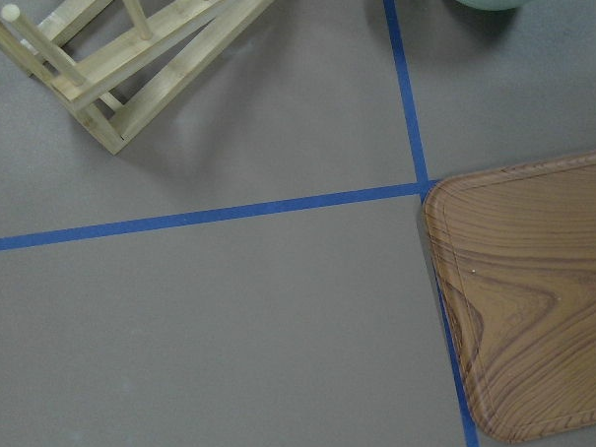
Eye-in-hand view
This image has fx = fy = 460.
How much deeper does pixel (213, 109) sit in the image than pixel (102, 85)?
Roughly 0.095 metres
what is distance of pixel (148, 177) to the camera
Roughly 0.383 metres
distance from camera to pixel (91, 203)?
Roughly 0.377 metres
